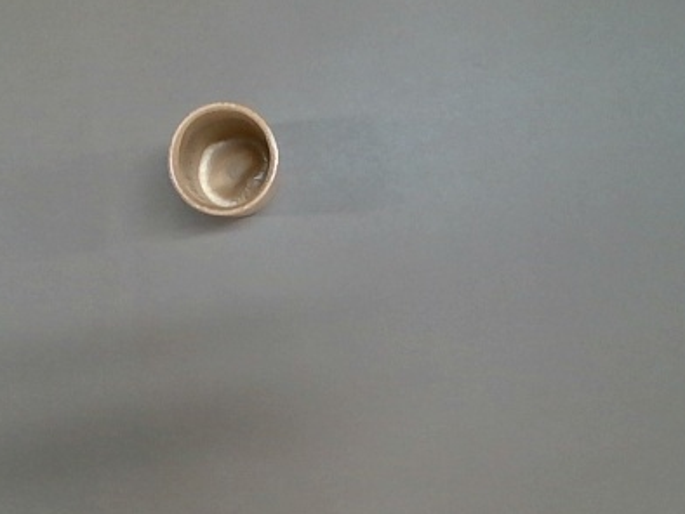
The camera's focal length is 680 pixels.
Q1. Does this frame include the orange-brown cup? (yes/no)
A1. yes

Q2. Tell me how far into the scene the spot at 621,186 sits, measured from the camera.
A2. 64.2cm

Q3. How far apart, point to point, are the spot at 682,509 and the spot at 195,497?
A3. 46.9cm

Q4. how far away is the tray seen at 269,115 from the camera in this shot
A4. I can't find the tray in this picture.

